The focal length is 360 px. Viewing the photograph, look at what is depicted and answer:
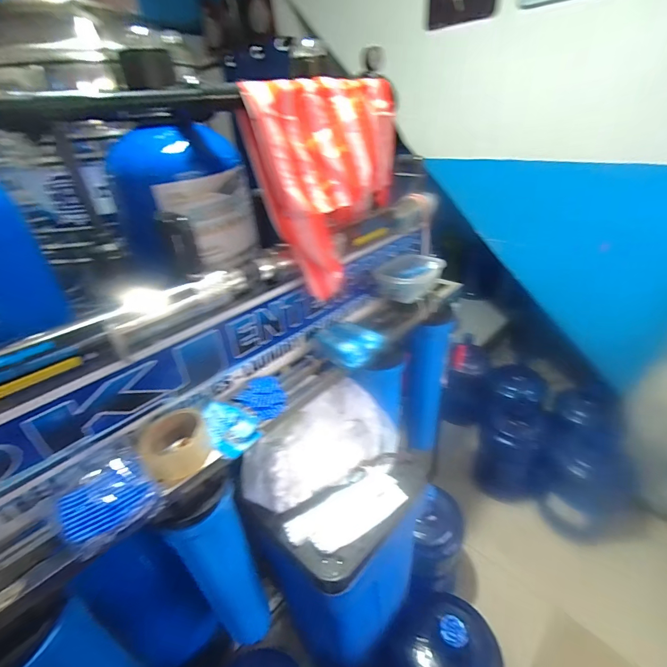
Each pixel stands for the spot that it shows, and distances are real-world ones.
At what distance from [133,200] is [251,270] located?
232 millimetres

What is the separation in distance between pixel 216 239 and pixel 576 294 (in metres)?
1.63

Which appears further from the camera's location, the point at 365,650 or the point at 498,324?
the point at 498,324

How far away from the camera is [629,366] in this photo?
147.4 centimetres

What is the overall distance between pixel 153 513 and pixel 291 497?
297mm

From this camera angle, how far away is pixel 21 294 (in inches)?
22.14

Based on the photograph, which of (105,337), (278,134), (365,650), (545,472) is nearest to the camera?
(105,337)

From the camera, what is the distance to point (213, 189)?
636mm

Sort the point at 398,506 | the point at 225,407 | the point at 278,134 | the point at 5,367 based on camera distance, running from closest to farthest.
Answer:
1. the point at 5,367
2. the point at 278,134
3. the point at 225,407
4. the point at 398,506

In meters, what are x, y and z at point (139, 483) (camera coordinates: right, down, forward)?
(-0.262, 0.202, 0.486)

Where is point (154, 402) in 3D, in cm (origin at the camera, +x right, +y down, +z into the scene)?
(-29.0, 11.2, 58.4)

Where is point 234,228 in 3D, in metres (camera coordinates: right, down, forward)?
(-0.188, -0.200, 0.687)

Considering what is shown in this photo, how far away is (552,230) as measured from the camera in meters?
1.61

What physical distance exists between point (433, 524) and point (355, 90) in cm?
113.2

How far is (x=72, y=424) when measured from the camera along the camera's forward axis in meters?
0.50

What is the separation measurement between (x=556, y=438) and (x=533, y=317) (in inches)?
43.27

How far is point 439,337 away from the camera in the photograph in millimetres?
1022

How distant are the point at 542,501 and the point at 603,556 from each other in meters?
0.26

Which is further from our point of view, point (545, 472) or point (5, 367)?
point (545, 472)

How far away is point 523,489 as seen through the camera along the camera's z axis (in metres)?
1.43

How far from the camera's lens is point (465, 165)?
158.8 centimetres

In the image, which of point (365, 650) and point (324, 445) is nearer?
point (324, 445)

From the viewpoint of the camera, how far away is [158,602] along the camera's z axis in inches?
35.65
